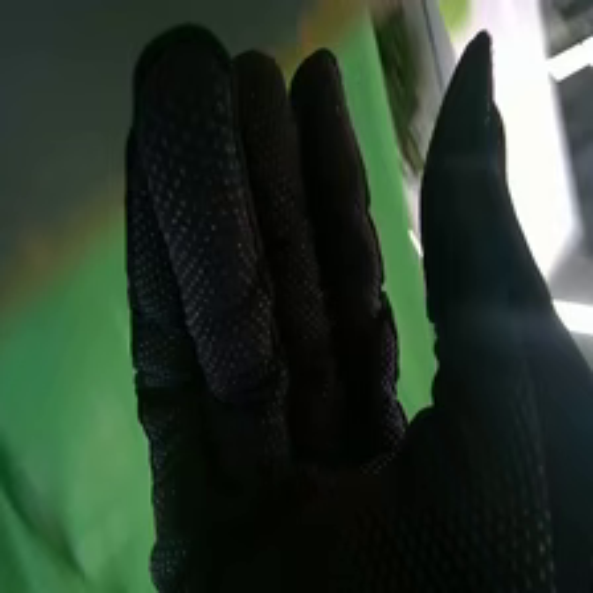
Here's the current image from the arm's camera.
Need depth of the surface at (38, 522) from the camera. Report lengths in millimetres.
1056 mm.
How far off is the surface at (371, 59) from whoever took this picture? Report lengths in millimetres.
1382 mm.
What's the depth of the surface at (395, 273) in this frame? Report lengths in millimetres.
1440 mm.
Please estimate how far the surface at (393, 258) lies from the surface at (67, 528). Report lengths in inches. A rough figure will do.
58 in.
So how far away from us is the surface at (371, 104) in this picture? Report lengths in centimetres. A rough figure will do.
139 cm.
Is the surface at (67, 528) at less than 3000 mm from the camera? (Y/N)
Y.
